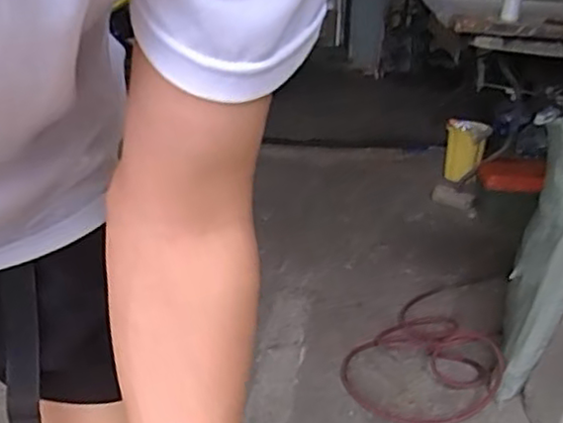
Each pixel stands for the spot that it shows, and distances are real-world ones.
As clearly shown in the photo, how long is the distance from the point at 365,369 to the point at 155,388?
4.364ft

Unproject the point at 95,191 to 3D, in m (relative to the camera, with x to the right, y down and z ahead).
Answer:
(-0.137, -0.012, 0.508)

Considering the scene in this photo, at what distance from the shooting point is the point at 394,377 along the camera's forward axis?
160.9 centimetres

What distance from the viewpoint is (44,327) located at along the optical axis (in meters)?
0.499

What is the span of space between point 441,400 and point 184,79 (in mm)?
1389

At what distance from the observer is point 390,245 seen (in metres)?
2.463

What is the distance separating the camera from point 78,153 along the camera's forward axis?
0.467 m

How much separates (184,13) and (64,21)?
46 mm

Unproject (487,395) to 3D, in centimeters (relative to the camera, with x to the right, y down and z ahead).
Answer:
(50.0, 44.7, 152.0)

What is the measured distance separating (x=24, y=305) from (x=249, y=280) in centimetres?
20.9

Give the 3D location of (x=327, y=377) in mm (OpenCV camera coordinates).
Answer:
(114, 415, 1587)

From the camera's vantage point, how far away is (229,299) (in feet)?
1.222

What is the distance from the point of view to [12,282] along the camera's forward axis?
490mm

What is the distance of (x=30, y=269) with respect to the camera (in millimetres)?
494

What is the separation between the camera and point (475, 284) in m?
2.169

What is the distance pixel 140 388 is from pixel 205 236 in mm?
95

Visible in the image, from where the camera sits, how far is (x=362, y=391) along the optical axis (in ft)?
5.039
